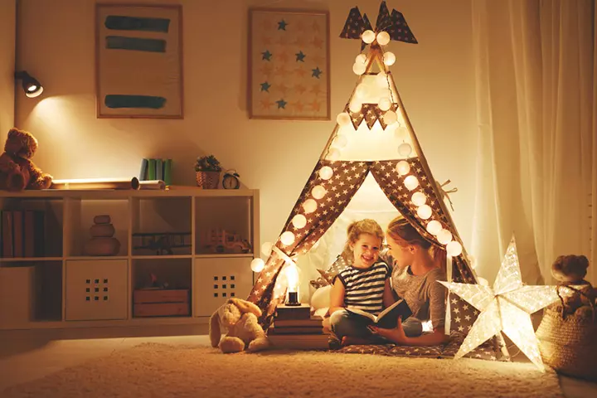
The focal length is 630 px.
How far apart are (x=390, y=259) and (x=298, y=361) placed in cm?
78

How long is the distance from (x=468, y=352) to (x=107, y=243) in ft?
6.36

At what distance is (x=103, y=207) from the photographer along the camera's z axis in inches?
148

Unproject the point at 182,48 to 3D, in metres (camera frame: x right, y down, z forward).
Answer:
(-0.70, -0.91, 3.81)

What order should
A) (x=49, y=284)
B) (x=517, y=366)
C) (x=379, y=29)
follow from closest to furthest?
(x=517, y=366)
(x=379, y=29)
(x=49, y=284)

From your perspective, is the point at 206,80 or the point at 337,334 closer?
the point at 337,334

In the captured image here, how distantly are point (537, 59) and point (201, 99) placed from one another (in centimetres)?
191

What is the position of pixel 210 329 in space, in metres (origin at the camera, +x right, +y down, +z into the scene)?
(-0.40, 0.59, 2.86)

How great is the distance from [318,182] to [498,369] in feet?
3.80

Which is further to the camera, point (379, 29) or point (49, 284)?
point (49, 284)

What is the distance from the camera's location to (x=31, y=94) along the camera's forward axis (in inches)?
144

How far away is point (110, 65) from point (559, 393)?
298 centimetres

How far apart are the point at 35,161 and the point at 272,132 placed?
1.42m

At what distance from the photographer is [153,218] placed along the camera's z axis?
148 inches

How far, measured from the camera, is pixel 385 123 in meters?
2.92

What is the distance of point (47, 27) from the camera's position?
3746 mm

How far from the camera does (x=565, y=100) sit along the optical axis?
290cm

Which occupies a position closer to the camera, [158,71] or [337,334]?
[337,334]

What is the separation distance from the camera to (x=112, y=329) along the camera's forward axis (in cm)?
331

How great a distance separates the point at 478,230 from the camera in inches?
148

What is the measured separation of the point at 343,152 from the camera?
120 inches

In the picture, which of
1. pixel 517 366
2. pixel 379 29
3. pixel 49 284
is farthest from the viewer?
pixel 49 284

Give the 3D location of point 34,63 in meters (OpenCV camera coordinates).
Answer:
(-1.56, -0.80, 3.74)
